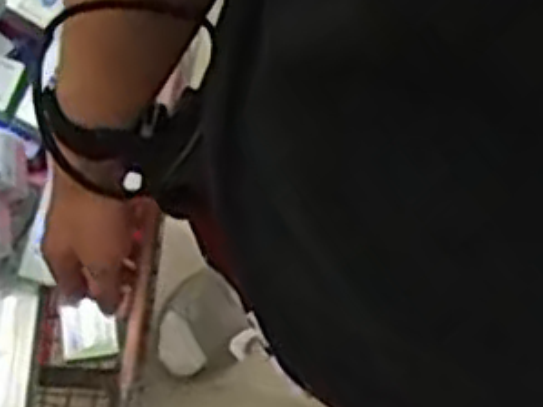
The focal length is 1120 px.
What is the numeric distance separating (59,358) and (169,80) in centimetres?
50.3

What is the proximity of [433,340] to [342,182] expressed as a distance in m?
0.069

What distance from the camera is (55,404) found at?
1.060m

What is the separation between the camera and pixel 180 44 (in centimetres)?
64.5

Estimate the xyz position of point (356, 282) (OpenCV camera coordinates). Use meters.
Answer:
(0.030, 0.028, 0.408)

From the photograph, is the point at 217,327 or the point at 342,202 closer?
the point at 342,202

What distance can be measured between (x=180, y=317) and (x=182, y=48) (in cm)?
87.5

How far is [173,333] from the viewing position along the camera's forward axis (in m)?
1.474

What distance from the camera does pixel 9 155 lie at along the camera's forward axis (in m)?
1.000

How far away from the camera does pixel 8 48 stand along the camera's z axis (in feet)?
3.663

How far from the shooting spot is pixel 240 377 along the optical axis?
1506mm

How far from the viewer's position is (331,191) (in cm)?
39.2

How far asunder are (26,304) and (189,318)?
0.472 m

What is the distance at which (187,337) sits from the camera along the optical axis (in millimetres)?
1485

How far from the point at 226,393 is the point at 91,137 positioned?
2.846 ft

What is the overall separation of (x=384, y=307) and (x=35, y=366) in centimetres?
68.6

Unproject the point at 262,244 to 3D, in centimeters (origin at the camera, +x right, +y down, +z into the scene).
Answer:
(-0.4, 1.6, 43.1)

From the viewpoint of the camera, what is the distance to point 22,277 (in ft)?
3.416

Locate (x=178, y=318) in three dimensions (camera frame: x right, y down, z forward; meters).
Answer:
(-0.123, 0.153, 1.479)
